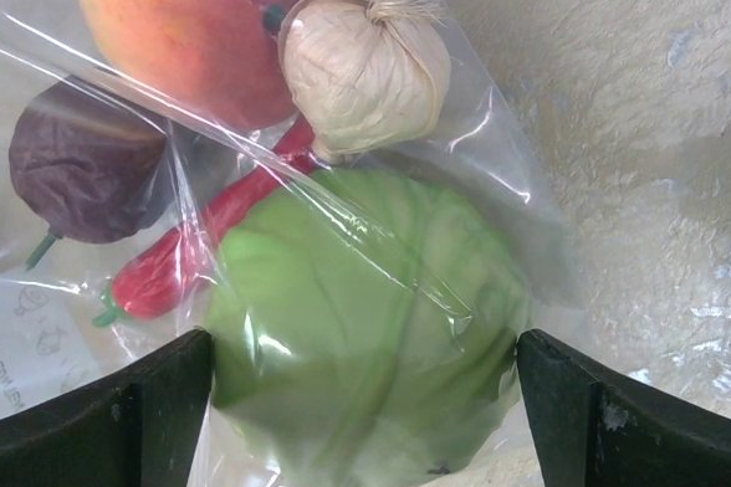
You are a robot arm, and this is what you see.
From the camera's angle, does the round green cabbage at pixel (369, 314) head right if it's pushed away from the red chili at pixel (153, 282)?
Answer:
yes
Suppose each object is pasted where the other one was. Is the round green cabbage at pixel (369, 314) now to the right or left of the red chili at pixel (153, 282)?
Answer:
left
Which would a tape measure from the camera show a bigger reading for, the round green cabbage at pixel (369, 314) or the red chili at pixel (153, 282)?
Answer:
the red chili
